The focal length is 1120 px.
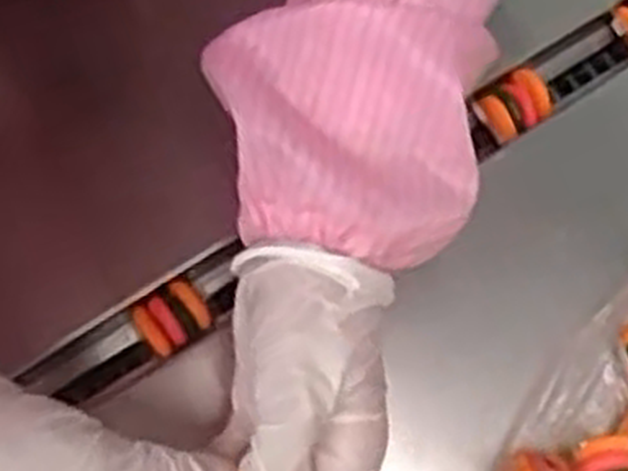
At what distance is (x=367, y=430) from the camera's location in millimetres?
381

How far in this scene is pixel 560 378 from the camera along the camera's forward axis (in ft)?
1.781

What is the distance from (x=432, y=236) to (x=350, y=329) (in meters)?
0.046

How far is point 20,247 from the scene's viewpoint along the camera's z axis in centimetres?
72.8

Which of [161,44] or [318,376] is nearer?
[318,376]

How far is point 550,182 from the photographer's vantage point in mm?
591

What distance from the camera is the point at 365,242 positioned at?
374 mm

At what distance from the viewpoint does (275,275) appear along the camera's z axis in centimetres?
38.4

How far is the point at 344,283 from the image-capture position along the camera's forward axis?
1.241ft

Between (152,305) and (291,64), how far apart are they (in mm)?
198

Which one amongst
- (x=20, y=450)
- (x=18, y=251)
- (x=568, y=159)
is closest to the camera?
(x=20, y=450)

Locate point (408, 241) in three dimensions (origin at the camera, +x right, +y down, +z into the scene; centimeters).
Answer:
(3.2, 0.2, 38.4)

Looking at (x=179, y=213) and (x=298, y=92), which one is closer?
(x=298, y=92)

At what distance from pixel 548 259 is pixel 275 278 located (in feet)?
0.793

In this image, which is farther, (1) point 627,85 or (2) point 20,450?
(1) point 627,85

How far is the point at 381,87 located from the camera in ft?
1.263

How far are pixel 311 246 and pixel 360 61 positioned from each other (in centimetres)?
6.6

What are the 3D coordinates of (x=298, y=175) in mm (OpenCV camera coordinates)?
(-5, -20, 369)

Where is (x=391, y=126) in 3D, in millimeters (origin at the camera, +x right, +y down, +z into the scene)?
(27, -38, 387)

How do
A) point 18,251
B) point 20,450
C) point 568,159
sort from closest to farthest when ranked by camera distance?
point 20,450
point 568,159
point 18,251

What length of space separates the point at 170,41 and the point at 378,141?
0.839 feet

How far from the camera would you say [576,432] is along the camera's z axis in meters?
0.523

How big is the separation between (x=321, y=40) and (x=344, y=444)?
0.138 metres
